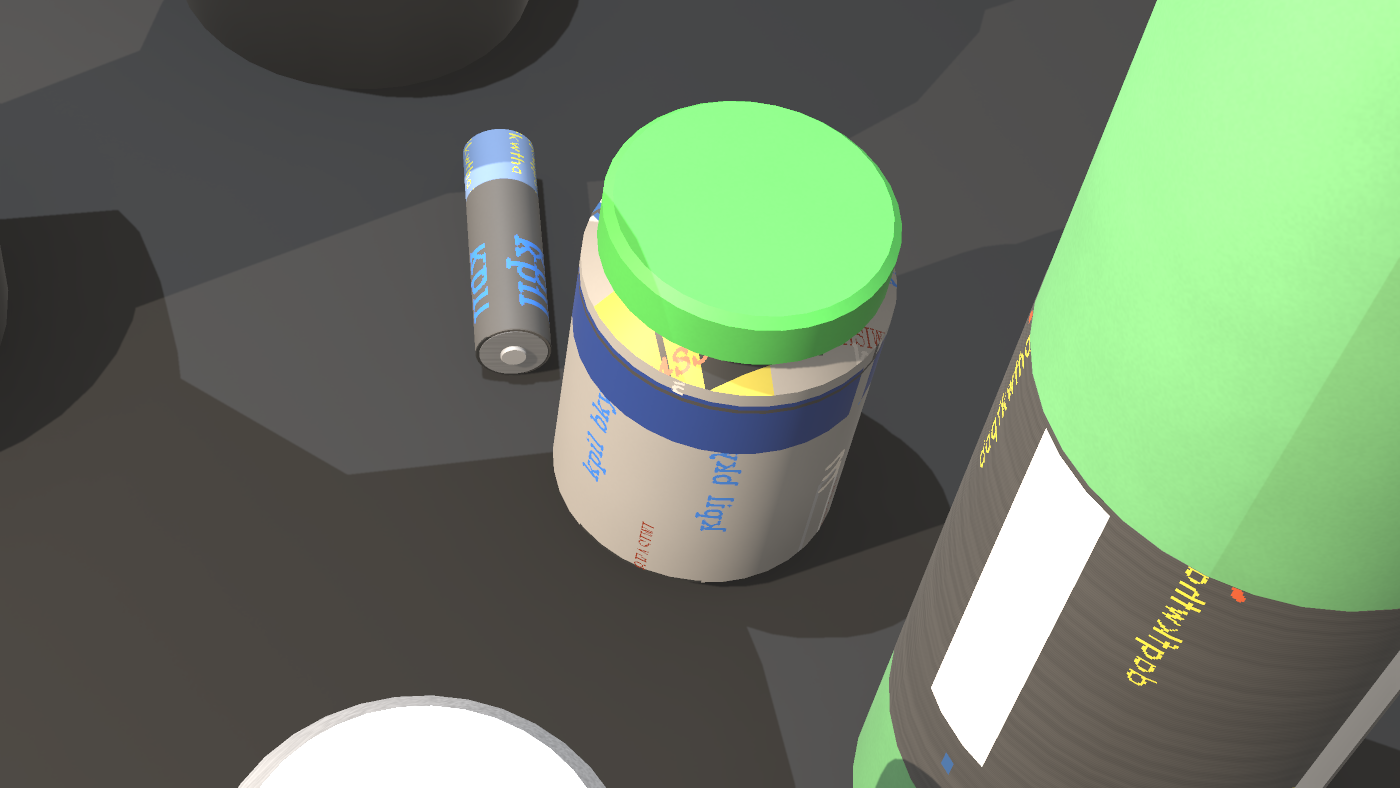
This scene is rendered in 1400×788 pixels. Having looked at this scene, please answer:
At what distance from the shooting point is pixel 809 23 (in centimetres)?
63.0

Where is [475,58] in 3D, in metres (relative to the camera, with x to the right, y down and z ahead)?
(-0.061, -0.091, 0.603)

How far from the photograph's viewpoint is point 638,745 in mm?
487

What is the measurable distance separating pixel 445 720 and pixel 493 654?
14.8cm

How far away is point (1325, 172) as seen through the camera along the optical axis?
28.4 cm

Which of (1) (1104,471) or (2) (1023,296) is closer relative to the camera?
(1) (1104,471)

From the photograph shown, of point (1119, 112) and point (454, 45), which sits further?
point (454, 45)

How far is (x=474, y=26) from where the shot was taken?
59.3 cm

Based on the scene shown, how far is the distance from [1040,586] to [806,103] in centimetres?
26.3

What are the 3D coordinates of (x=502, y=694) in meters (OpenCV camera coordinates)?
(-0.043, 0.066, 0.490)

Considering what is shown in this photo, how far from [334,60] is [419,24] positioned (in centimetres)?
2.5

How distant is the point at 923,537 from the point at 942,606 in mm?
115

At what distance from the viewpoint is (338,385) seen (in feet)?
1.751

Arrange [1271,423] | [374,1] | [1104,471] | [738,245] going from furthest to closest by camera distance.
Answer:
1. [374,1]
2. [738,245]
3. [1104,471]
4. [1271,423]

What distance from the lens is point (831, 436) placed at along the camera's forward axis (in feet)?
1.567

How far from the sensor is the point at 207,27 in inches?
23.48

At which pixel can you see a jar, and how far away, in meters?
[723,338], 0.440 meters

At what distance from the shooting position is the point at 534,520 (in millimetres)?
518
